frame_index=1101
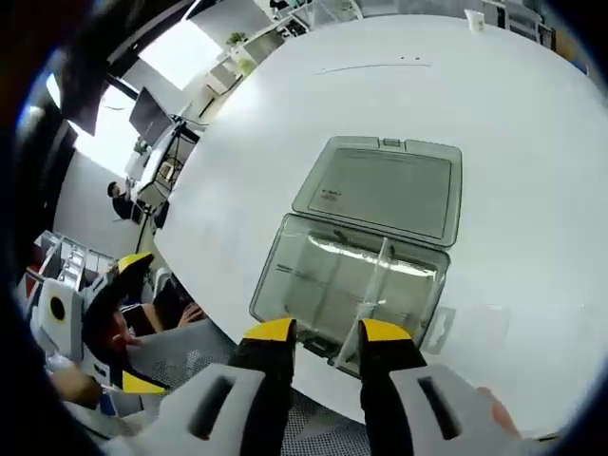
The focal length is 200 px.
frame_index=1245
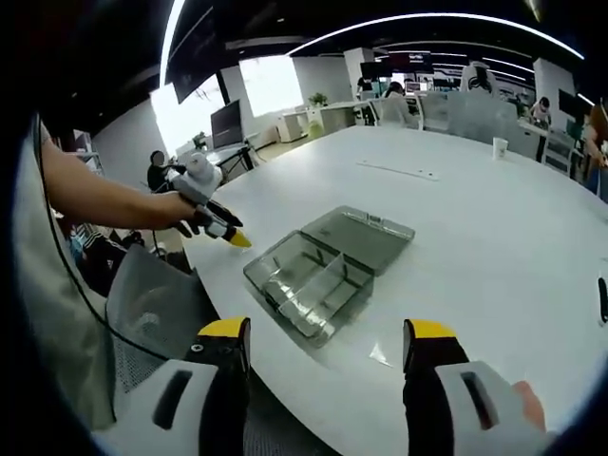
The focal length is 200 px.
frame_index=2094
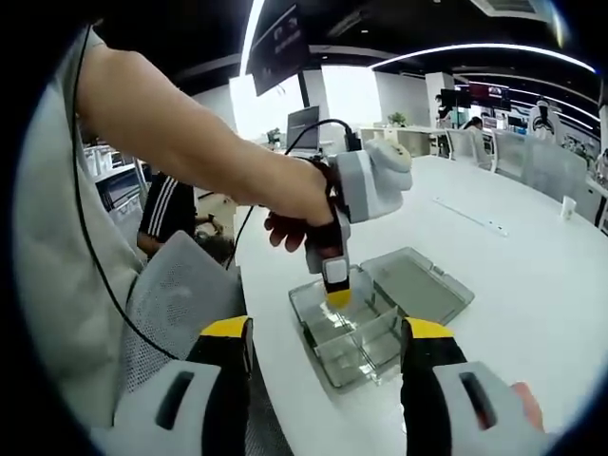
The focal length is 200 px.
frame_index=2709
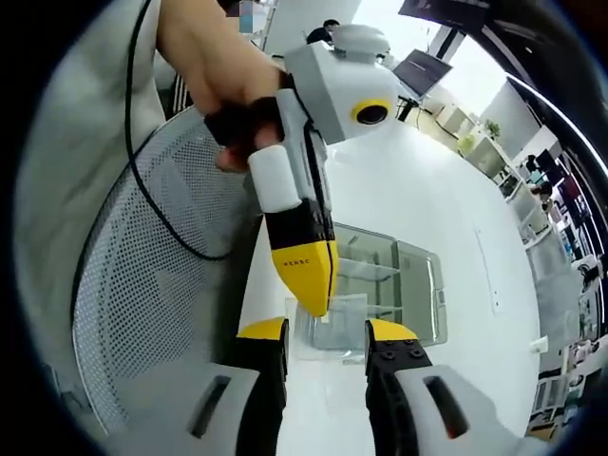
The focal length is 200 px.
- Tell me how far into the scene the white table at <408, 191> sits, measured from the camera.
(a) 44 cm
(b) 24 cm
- (a)
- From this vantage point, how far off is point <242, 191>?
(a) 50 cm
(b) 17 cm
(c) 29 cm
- (c)
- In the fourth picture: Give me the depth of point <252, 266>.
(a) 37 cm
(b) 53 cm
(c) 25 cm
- (c)
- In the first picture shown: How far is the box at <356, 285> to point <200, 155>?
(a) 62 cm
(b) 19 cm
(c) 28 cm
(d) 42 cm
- (a)
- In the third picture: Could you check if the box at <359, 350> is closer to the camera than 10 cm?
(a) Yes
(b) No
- (b)
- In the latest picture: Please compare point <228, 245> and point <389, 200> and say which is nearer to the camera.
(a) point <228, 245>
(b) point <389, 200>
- (a)
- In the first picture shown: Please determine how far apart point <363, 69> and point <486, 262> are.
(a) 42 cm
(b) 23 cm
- (a)
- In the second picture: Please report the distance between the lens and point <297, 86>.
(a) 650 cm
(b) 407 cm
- (b)
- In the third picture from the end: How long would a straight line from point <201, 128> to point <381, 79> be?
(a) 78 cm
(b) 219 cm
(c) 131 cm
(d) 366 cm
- (d)
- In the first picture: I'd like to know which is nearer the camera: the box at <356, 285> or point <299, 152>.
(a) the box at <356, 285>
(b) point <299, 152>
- (a)
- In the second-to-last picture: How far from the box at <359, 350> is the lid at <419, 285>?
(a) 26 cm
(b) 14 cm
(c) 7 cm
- (b)
